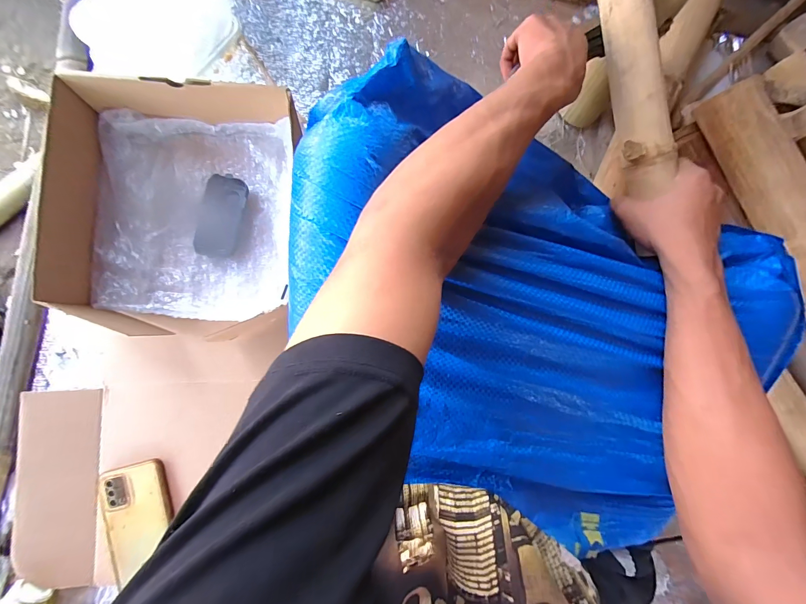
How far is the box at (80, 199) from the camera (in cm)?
43.9
